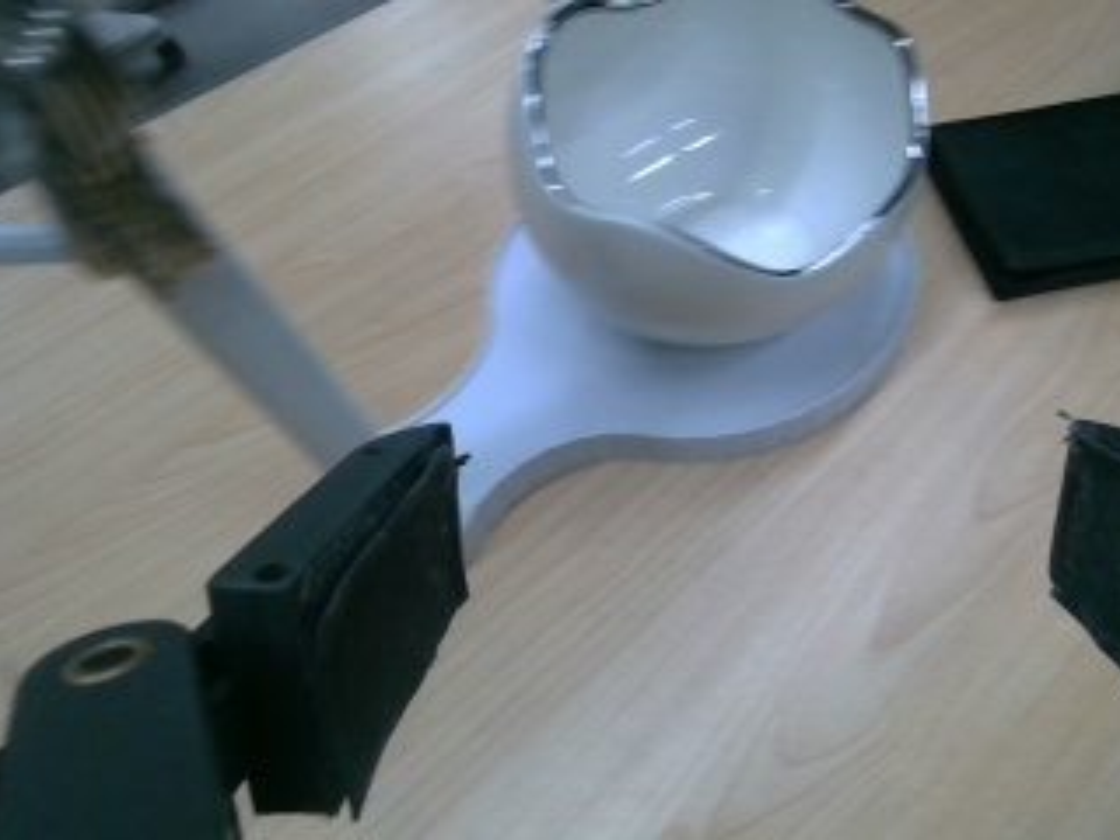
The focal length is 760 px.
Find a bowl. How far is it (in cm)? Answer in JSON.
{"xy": [719, 127], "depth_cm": 29.0}
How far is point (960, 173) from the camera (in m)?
0.31
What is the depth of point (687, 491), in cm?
25.9
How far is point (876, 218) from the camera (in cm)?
22.0
